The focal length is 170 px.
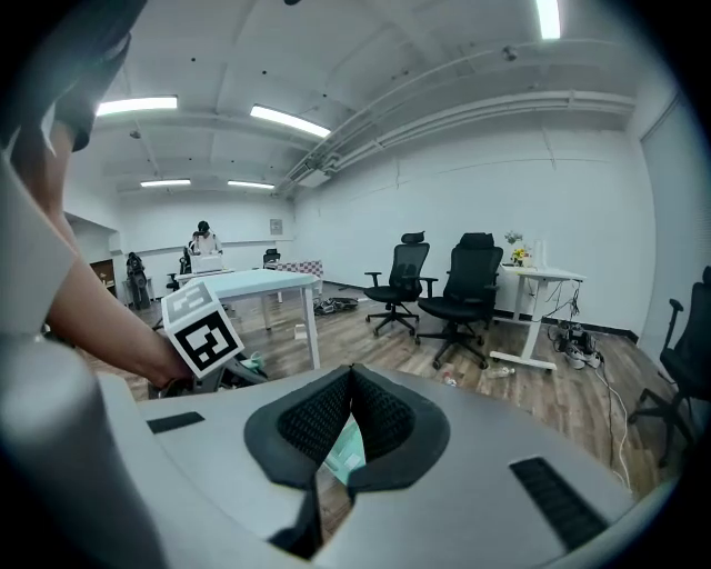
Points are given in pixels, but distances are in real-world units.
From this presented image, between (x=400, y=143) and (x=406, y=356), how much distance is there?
11.227ft

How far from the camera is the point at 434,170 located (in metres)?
2.208

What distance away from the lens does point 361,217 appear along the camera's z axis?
3448 mm

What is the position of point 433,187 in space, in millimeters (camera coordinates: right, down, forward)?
(1269, -1497, 2285)

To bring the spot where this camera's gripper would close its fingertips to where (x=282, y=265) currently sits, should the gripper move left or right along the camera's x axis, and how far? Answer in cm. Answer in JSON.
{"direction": "left", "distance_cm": 129.5}

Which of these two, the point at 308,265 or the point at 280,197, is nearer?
the point at 308,265

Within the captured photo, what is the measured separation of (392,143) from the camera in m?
2.225

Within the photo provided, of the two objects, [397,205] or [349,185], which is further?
[349,185]

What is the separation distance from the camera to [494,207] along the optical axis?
67.77 inches

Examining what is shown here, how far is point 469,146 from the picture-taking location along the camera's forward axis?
1.737 metres

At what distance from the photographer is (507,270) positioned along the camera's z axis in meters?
0.933

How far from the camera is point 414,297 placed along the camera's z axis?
1.738 metres

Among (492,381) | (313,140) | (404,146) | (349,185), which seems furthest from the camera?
(349,185)

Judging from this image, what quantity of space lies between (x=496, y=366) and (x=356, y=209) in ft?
11.679

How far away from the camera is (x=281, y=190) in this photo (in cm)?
464.8

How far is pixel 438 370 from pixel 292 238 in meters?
5.707

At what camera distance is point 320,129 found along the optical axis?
6.436 feet

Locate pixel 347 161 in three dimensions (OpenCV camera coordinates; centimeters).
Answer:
(-12.5, -240.8, 292.1)

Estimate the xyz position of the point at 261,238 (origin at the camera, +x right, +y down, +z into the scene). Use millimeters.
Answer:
(-2919, -1389, 4843)

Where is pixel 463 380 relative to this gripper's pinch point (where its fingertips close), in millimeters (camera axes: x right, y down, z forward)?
(781, 640, 841)

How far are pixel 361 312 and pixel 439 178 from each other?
2409mm

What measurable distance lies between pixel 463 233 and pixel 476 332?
139.0cm

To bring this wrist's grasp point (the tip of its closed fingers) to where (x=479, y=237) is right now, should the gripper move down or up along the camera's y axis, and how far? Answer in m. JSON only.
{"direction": "up", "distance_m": 0.499}

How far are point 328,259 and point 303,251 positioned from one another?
53.77 inches

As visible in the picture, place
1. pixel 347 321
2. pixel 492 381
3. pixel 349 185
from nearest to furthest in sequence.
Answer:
1. pixel 492 381
2. pixel 347 321
3. pixel 349 185

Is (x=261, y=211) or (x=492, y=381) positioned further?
(x=261, y=211)

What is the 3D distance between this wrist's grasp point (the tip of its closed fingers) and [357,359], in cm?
136.2
